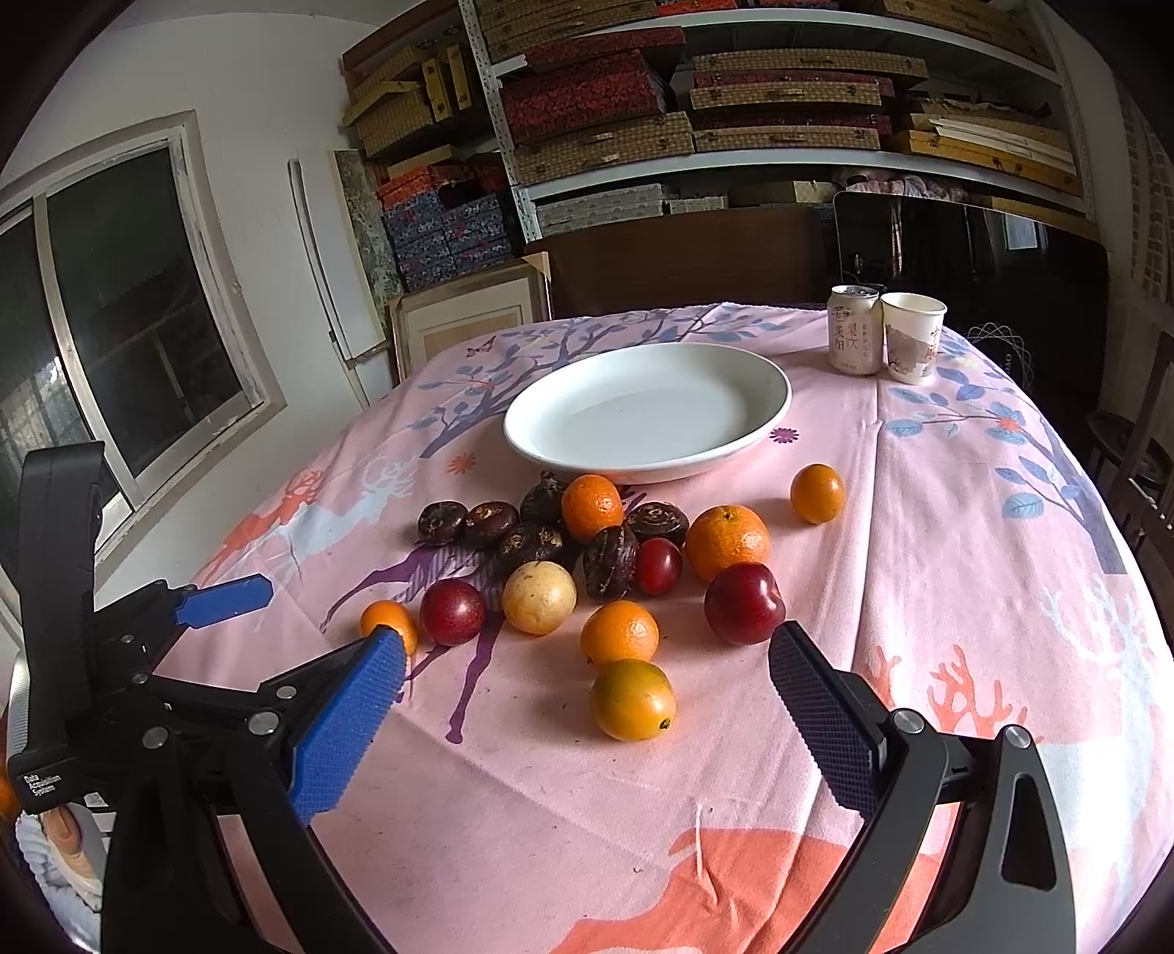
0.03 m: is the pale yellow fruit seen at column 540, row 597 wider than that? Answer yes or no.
yes
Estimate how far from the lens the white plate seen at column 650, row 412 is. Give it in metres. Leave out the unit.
0.419
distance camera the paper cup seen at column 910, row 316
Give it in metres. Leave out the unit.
0.325
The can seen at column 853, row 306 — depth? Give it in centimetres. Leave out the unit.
37.1
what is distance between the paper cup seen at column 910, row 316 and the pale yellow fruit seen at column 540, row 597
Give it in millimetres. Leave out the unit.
412
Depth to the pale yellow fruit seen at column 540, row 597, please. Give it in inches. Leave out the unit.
9.3
